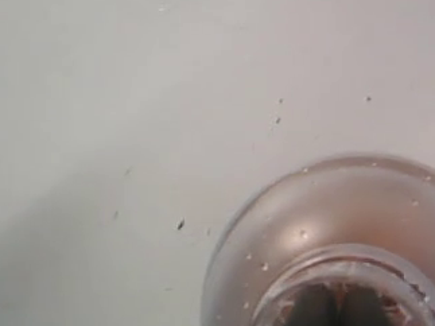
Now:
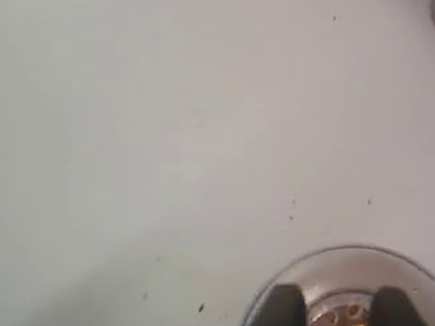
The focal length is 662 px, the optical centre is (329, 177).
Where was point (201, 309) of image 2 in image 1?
[180, 226]
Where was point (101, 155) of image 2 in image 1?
[52, 55]
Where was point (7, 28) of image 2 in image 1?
out of view
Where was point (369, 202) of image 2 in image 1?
[368, 99]
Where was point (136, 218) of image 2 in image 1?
[99, 127]
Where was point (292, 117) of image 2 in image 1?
[274, 1]
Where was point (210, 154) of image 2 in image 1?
[180, 48]
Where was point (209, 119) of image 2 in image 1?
[176, 6]
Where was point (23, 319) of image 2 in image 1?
out of view
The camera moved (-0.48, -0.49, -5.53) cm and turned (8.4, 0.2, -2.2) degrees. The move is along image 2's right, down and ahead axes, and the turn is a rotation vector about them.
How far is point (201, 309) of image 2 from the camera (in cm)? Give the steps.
In image 1: (180, 226)
Lens distortion: small
Corrected for the turn = (180, 226) rotated by (-8.4, -0.2, 2.2) degrees = (171, 319)
Shift in x = 171 - 201 = -30 px
Pixels from centre = 171 - 329 = -158 px
Depth = (focal length * move right - pixels from centre * move ahead) / shift = (662 * (-0.48) - (-158) * (-5.53)) / (-30) = (-317.76 - 873.74) / (-30) = -1191.5 / (-30) = 39.7 cm
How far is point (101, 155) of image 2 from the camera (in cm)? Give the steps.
In image 1: (52, 55)
Lens distortion: small
Corrected for the turn = (52, 55) rotated by (-8.4, -0.2, 2.2) degrees = (57, 143)
Shift in x = 57 - 101 = -44 px
Pixels from centre = 57 - 329 = -272 px
Depth = (focal length * move right - pixels from centre * move ahead) / shift = (662 * (-0.48) - (-272) * (-5.53)) / (-44) = (-317.76 - 1504.16) / (-44) = -1821.92 / (-44) = 41.4 cm
